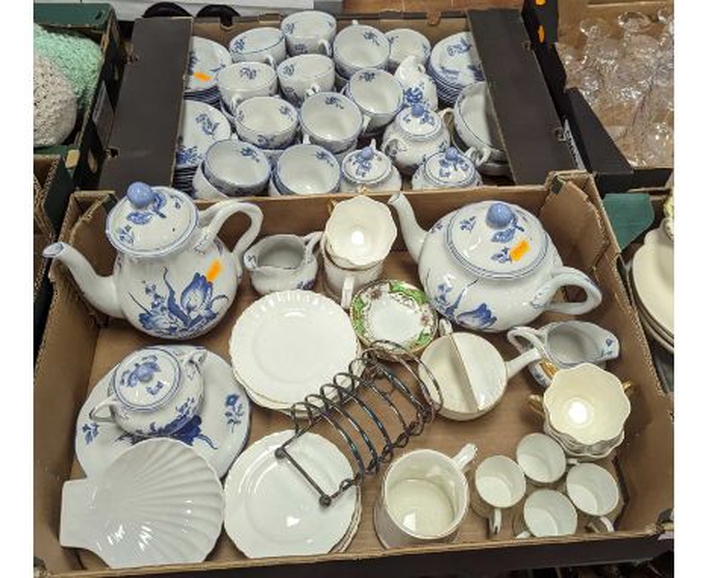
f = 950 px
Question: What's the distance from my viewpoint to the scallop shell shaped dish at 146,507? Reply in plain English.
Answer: Around 95.2 centimeters.

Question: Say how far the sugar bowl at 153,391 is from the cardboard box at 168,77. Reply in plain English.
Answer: My estimate is 44.0 centimeters.

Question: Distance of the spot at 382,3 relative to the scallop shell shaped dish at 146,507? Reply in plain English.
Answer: My estimate is 85.7 centimeters.

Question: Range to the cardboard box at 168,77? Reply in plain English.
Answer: The cardboard box at 168,77 sits about 118.4 centimeters away.

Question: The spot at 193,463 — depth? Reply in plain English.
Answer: 95.0 centimeters or so.

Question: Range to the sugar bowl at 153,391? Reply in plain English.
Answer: Estimated at 94.1 centimeters.

